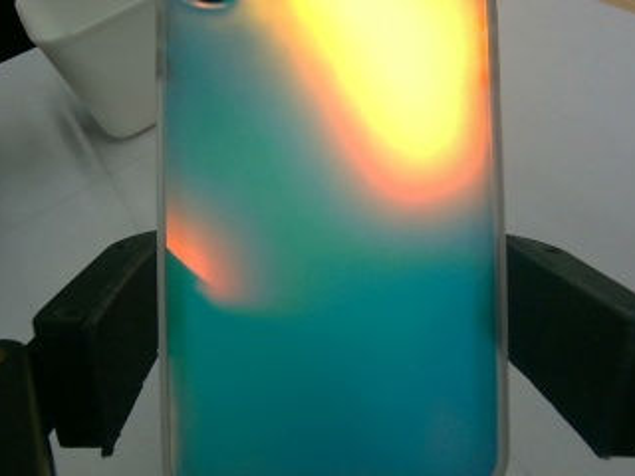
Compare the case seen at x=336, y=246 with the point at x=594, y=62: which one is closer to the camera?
The case seen at x=336, y=246 is closest.

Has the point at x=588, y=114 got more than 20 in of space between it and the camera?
no

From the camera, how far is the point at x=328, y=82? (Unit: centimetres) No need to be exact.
I'd estimate 8 cm.

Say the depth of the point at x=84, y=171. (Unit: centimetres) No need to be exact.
Estimated at 33 cm.

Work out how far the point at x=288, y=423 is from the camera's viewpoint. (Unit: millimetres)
Depth: 78 mm.

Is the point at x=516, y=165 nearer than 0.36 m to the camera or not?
yes

